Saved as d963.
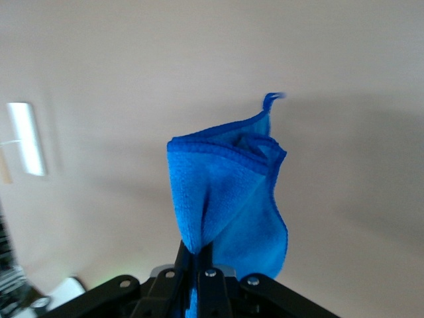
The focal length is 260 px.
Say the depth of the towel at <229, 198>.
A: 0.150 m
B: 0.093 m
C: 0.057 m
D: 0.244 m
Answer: A
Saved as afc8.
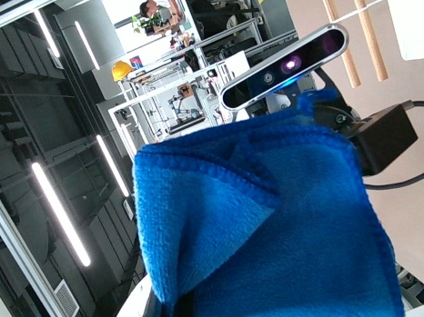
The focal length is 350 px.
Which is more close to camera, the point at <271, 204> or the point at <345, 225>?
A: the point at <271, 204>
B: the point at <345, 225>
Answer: A
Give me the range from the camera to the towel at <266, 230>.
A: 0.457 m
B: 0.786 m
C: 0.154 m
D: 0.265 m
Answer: C
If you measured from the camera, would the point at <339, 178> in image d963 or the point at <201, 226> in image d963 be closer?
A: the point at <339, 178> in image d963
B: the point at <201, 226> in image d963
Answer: B
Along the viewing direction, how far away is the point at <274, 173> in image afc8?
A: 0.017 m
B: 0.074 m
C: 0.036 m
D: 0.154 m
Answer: D
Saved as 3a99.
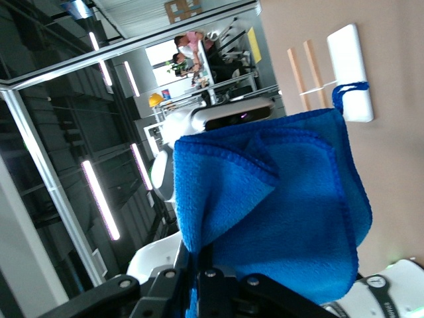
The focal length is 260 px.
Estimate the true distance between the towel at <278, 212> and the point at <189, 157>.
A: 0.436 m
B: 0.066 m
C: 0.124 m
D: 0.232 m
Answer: B
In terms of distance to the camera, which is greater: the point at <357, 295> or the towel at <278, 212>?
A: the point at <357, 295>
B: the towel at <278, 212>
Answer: A
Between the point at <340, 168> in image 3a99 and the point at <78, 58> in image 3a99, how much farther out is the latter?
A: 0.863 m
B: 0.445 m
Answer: A
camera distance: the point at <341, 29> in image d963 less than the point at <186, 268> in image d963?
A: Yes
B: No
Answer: B
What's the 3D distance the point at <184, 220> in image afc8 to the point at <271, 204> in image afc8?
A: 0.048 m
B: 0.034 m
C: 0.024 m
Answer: B
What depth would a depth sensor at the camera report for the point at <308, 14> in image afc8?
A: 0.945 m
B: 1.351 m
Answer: A
